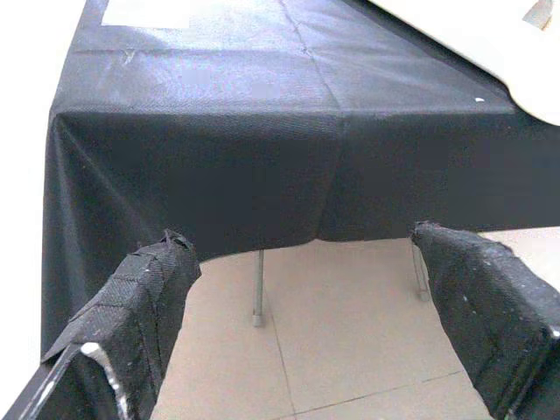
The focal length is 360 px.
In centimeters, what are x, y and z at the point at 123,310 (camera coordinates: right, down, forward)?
(-2.9, 1.8, 6.5)

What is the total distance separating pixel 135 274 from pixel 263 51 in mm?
277

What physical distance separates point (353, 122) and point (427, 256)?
0.184m

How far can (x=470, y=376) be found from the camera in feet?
0.260

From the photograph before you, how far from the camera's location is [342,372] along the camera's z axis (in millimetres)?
854

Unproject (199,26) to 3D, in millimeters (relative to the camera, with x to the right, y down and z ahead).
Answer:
(-77, -166, 322)

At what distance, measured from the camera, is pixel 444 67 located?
320 mm

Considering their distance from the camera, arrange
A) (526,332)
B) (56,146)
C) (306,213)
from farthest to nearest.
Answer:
(306,213)
(56,146)
(526,332)

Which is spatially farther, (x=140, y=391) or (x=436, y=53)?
(x=436, y=53)

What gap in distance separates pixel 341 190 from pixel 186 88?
0.478ft

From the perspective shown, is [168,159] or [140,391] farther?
[168,159]

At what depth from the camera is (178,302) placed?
0.087 m

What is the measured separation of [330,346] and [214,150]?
74.7 centimetres

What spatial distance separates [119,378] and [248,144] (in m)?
0.211

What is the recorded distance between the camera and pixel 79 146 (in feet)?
0.795

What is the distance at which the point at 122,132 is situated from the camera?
24.4 centimetres

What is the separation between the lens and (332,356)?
870 mm

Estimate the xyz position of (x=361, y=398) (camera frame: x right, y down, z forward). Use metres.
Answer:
(0.179, 0.436, 0.830)

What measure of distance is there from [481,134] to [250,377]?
727 mm

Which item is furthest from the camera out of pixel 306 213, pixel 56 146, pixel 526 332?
pixel 306 213

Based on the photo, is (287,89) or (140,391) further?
(287,89)

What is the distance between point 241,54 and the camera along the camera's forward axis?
0.299m

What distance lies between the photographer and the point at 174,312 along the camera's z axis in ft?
0.278
